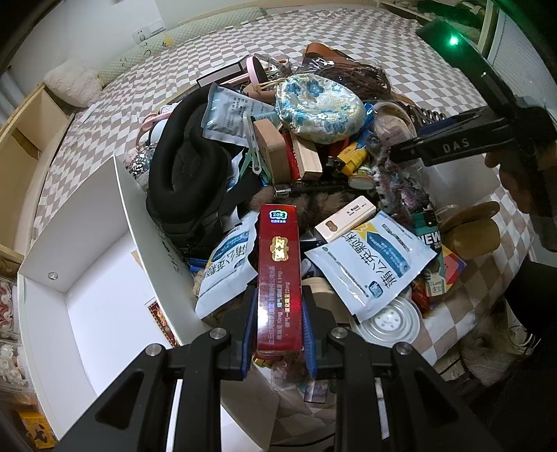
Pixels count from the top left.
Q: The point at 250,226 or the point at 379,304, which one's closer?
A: point at 379,304
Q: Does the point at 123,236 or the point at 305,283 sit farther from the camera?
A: point at 123,236
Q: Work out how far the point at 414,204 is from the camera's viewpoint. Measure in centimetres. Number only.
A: 16
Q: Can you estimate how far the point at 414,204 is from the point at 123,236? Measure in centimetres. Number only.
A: 36
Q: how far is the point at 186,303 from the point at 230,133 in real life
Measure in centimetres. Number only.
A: 17
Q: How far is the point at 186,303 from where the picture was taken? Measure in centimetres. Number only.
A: 15
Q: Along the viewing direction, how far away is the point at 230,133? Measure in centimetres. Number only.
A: 20
